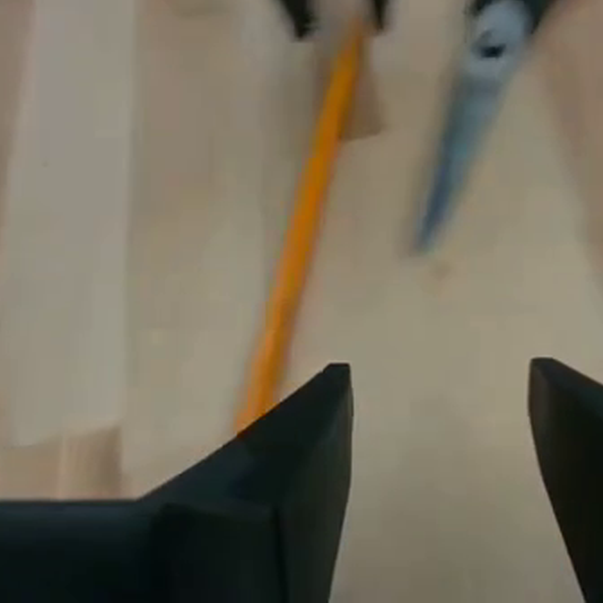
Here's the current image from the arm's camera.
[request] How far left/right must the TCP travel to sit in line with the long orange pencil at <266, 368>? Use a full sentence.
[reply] The off-center distance of the long orange pencil at <266, 368> from the gripper centerline is 4.0 centimetres to the left.
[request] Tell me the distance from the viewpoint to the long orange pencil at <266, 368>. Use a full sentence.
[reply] The distance between the lens and the long orange pencil at <266, 368> is 14.4 centimetres.
